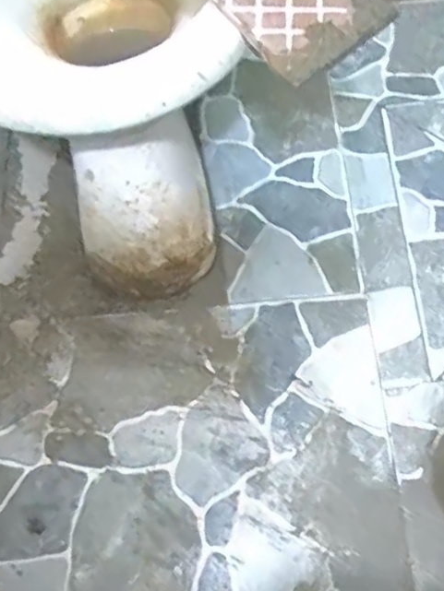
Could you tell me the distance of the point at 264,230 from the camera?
2.276 feet

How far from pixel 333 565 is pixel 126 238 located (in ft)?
1.166

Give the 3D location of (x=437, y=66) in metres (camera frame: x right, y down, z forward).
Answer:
(0.268, -0.285, 0.760)

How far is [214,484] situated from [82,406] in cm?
15.0

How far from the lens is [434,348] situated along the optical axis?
0.632 metres

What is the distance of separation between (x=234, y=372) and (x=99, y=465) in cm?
15.6

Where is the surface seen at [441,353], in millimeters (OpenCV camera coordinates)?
(224, 59, 629)

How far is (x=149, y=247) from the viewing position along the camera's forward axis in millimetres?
617

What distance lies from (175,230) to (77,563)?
1.040ft

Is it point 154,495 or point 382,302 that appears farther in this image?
point 382,302

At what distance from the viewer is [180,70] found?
1.487ft

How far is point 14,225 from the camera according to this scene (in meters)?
0.719

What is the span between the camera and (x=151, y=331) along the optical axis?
65.9cm

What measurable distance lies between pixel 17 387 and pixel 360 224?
1.309ft

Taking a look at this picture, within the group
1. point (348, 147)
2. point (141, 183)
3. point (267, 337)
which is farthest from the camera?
point (348, 147)

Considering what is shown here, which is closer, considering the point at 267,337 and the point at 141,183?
the point at 141,183

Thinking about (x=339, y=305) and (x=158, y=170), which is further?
(x=339, y=305)

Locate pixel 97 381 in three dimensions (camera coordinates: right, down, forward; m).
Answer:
(-0.124, 0.085, 0.640)

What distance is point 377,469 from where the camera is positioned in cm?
59.6

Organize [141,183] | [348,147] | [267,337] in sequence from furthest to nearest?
[348,147] > [267,337] > [141,183]

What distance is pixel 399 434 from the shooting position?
60.6 centimetres

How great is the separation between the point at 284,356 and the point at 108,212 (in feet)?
0.737

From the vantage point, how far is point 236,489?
23.33 inches
